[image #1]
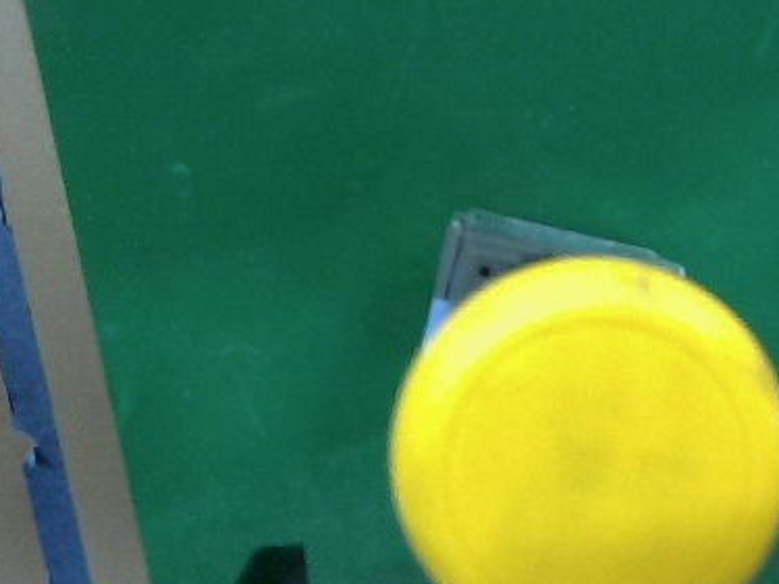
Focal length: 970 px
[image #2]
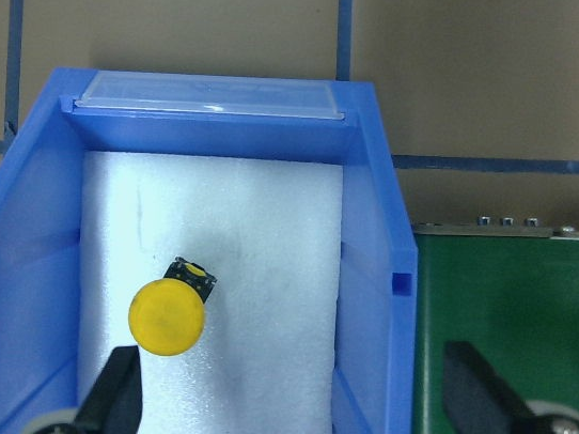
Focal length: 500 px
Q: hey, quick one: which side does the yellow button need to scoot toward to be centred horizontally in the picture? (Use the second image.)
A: right
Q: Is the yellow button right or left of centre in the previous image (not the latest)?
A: right
